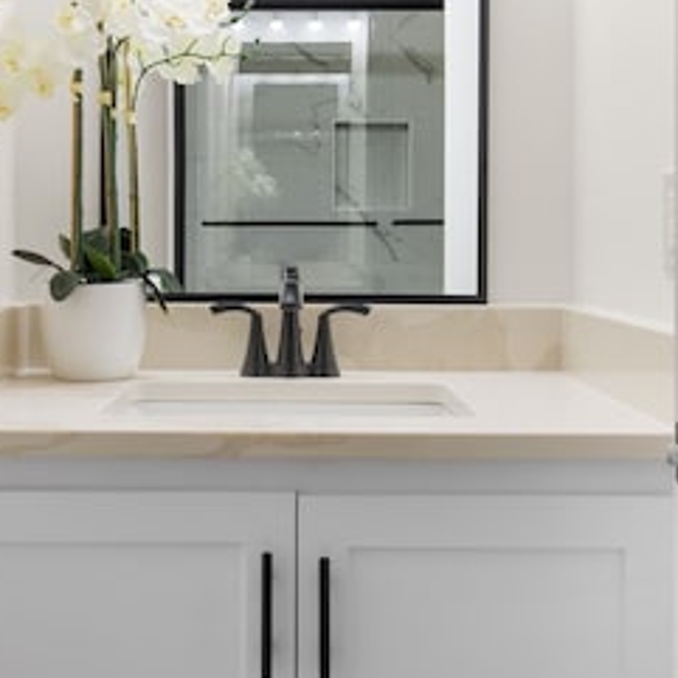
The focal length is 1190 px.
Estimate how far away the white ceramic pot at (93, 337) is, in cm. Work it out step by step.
Endpoints: (41, 330), (146, 330)
Physical span: about 15.5 cm
Span in pixels = 146 - 41 = 105 px
Distance from the camera = focal length * physical span / span in pixels = 1190 * 15.5 / 105 = 175.7 cm
